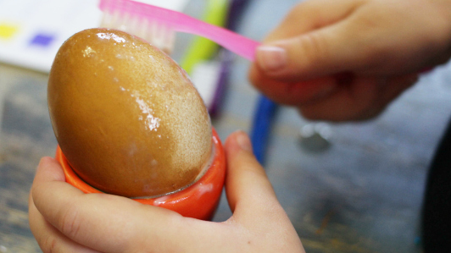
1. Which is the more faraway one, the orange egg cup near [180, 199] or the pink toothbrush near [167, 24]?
The pink toothbrush.
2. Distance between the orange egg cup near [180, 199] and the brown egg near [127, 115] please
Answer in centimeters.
2.9cm.
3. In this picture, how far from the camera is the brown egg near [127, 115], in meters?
0.155m.
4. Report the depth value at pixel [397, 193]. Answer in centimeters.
23.3cm.
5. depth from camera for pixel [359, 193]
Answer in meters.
0.232m.
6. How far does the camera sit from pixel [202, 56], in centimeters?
28.2cm.
